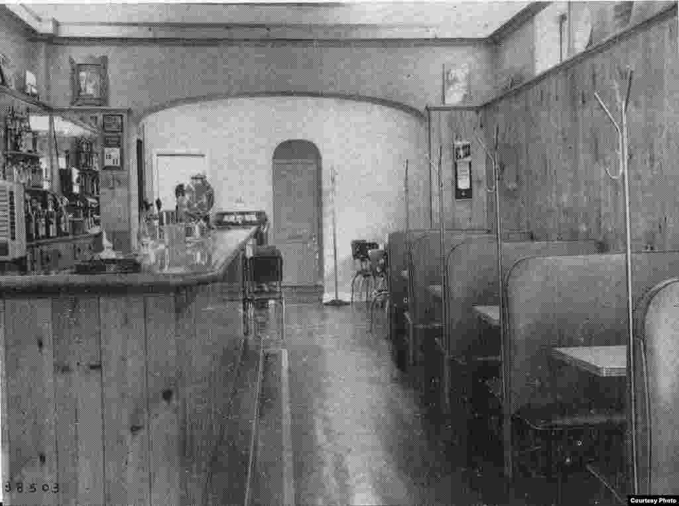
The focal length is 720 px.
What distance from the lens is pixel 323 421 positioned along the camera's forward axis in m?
4.37

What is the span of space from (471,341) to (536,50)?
4879 mm

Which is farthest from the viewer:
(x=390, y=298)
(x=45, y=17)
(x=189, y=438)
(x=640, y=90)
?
(x=45, y=17)

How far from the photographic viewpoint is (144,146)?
396 inches

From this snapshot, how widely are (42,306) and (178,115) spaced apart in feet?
30.7

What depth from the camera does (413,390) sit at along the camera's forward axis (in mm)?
5105

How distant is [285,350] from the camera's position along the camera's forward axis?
6.64 m

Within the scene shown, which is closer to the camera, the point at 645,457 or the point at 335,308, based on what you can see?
the point at 645,457

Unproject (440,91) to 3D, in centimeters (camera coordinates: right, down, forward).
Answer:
(133, -213, 945)

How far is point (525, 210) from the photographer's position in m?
7.79

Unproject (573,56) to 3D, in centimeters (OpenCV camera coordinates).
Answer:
(211, -177, 648)

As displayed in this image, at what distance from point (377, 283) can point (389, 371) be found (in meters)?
5.39

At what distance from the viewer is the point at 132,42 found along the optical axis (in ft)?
29.2

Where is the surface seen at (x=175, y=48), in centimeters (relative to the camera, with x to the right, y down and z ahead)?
(-205, -255, 897)

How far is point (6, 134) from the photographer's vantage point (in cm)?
689

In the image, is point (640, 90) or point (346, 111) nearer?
point (640, 90)

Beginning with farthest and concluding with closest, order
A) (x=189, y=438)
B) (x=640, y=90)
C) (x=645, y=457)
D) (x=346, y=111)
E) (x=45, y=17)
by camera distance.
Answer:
(x=346, y=111) > (x=45, y=17) > (x=640, y=90) > (x=189, y=438) > (x=645, y=457)

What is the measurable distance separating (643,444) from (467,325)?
2.41 m

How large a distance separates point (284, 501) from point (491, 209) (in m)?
6.68

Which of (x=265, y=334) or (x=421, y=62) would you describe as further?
(x=421, y=62)

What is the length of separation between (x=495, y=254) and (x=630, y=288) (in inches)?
87.9

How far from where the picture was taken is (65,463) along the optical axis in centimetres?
261

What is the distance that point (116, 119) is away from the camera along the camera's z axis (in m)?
8.93
